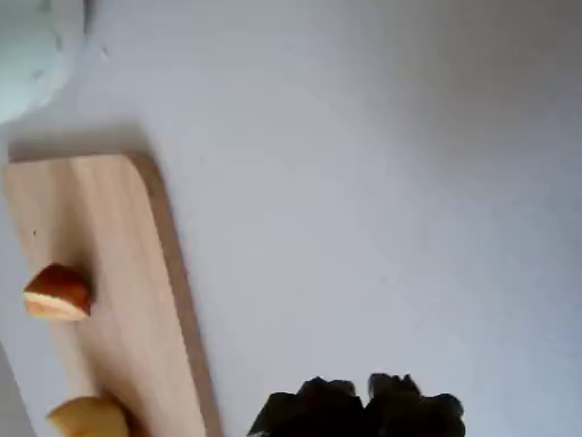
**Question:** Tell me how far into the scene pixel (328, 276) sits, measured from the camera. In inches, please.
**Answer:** 5.5 in

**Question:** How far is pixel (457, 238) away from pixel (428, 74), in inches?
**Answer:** 1.7 in

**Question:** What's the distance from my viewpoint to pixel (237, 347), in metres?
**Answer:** 0.180 m

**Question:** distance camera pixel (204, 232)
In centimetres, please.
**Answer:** 16.6 cm

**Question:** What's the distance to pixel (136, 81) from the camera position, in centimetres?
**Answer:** 15.8 cm

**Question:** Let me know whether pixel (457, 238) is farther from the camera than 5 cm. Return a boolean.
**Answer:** True

